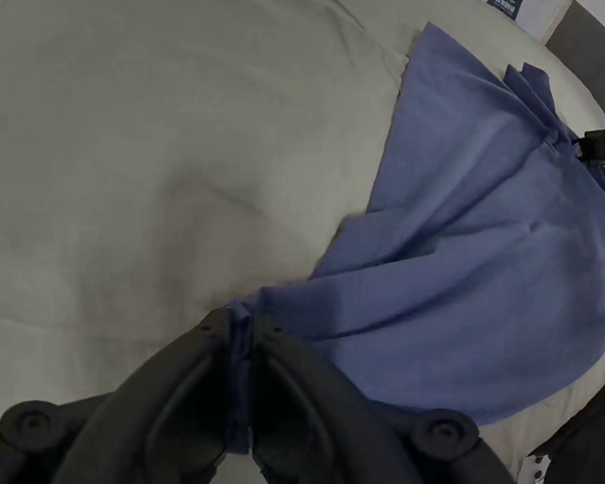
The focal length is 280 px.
(1) Quick one: depth of the surface at [31, 271]?
A: 137 mm
B: 208 mm
C: 90 mm
D: 59 mm
Solution: C
(2) Of the surface at [111, 89] and the surface at [41, 302], is the latter farther from the camera?
A: No
B: Yes
Solution: A
(3) Where along the depth axis is the surface at [278, 183], counting from the camera?
A: 537 mm
B: 277 mm
C: 143 mm
D: 74 mm
Solution: C
(4) Find the depth of the surface at [76, 298].
A: 193 mm
B: 96 mm
Solution: B
(5) Say the depth of the surface at [313, 144].
A: 157 mm
B: 234 mm
C: 106 mm
D: 71 mm
Solution: A
(6) Camera-to-surface at [263, 220] range?
A: 83 mm
B: 136 mm
Solution: B
(7) Distance between the surface at [76, 298] and the surface at [313, 144] please
A: 147 mm
B: 228 mm
C: 353 mm
Solution: A
